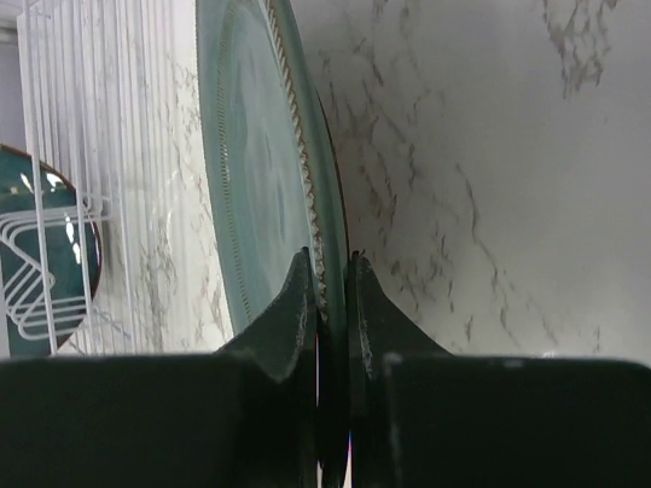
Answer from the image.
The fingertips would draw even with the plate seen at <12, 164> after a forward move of 200 mm.
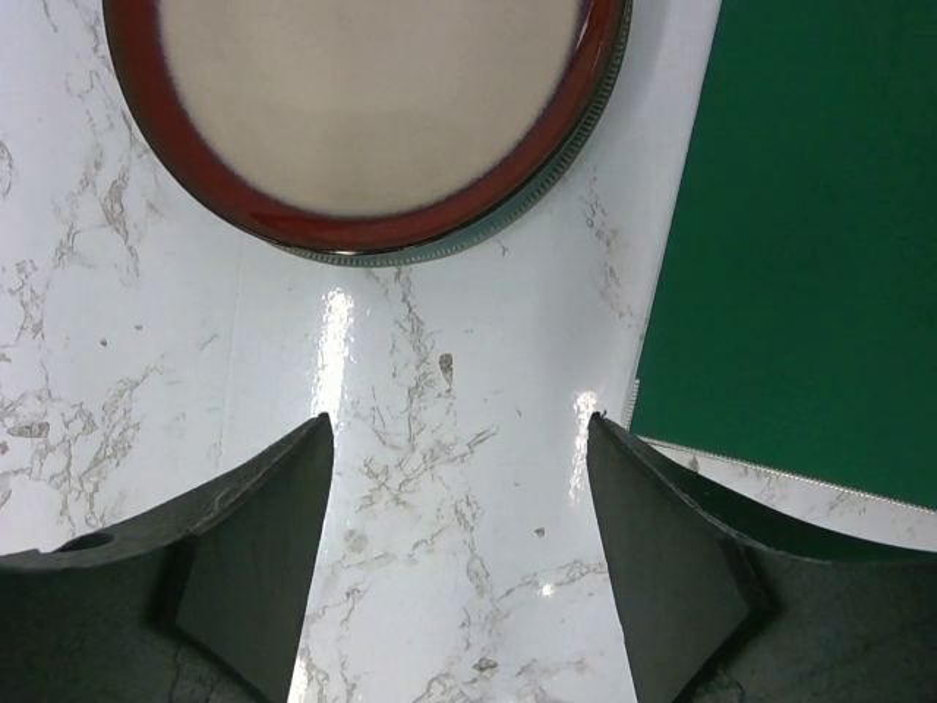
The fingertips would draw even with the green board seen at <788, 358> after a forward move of 74 mm.
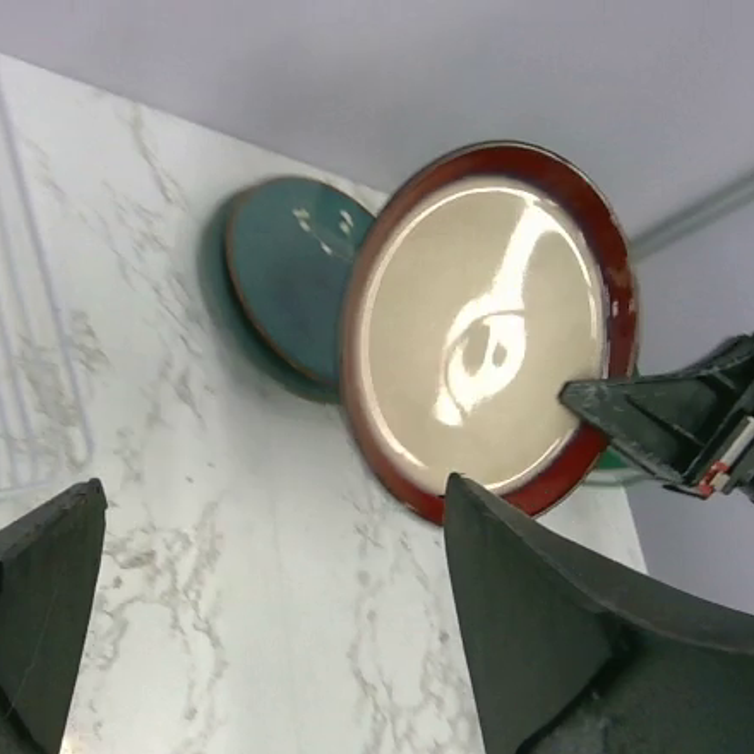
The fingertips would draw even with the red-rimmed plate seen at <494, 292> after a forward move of 204 mm.
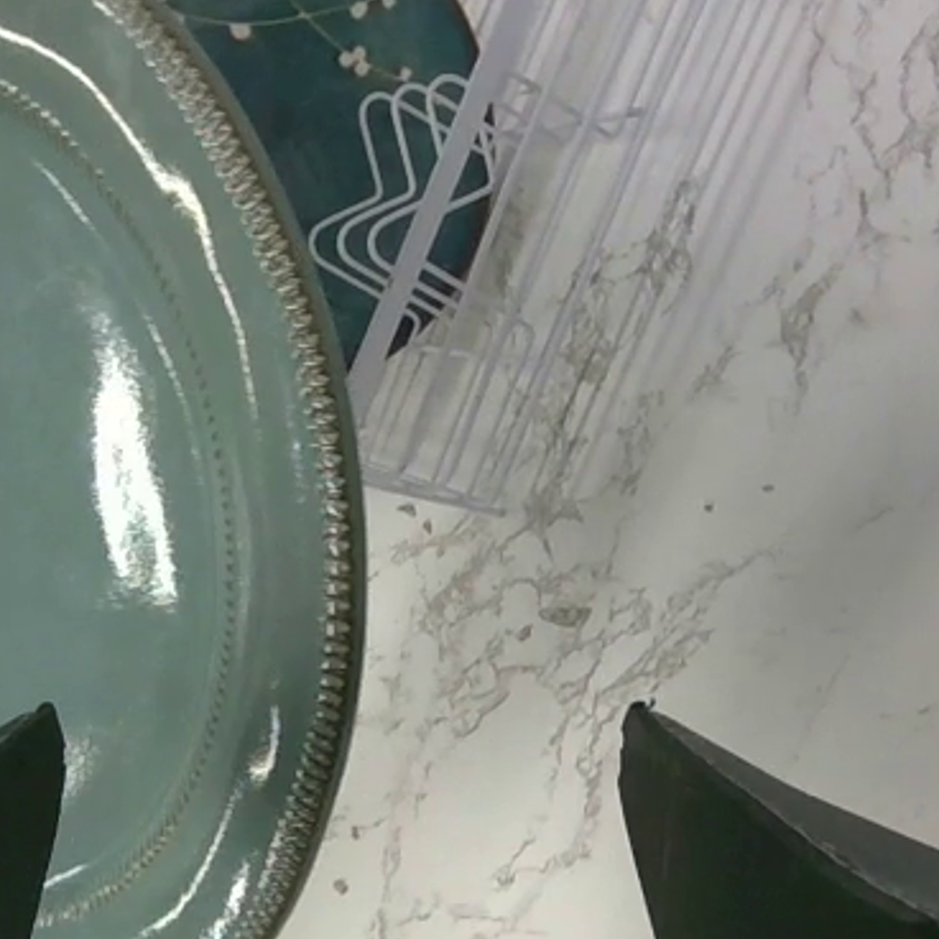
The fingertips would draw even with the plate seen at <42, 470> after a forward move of 52 mm.
